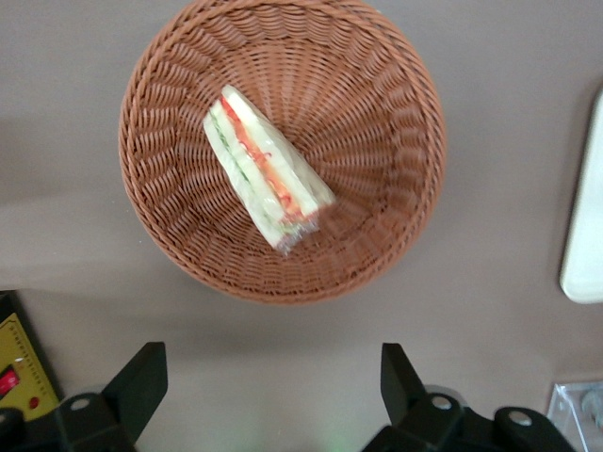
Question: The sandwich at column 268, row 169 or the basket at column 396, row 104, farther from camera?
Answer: The basket.

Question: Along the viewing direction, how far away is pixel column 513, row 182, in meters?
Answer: About 0.39 m.

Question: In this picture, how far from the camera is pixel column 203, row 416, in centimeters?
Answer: About 53 cm.

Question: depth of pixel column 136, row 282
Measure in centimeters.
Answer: About 44 cm.

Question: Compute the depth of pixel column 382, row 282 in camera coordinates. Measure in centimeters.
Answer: About 44 cm.

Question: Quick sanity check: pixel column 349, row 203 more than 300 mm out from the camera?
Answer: Yep.

